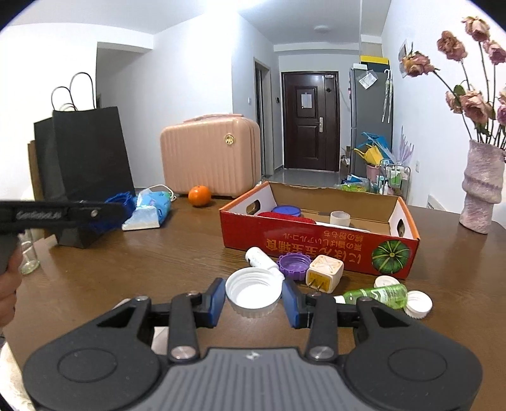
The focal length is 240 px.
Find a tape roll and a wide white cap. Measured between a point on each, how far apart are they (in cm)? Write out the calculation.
Tape roll: pixel (340, 218), depth ≈ 46.2 cm
Wide white cap: pixel (253, 292), depth ≈ 13.0 cm
Gap in the image plane ≈ 18.6 cm
Depth gap = 46.2 - 13.0 = 33.2 cm
Total distance = sqrt(gap in the image plane^2 + depth gap^2) = sqrt(18.6^2 + 33.2^2) = 38.1 cm
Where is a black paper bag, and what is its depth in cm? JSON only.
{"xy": [85, 158], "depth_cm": 43.4}
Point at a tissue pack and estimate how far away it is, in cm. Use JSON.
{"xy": [149, 210], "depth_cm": 49.9}
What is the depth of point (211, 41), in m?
2.283
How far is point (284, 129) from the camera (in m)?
4.518
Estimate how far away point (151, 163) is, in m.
3.344
